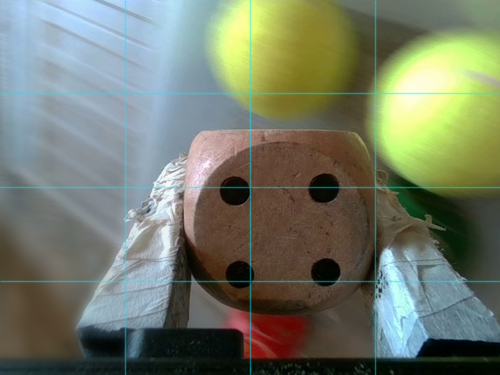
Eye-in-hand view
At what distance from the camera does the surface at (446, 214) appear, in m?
0.191 m
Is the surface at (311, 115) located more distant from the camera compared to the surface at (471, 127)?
Yes
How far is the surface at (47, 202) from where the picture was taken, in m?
0.381 m
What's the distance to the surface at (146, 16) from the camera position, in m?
0.255 m
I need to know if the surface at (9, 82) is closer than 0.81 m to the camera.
Yes
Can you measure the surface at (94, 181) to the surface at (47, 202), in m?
0.100 m
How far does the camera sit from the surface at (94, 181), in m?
0.327 m
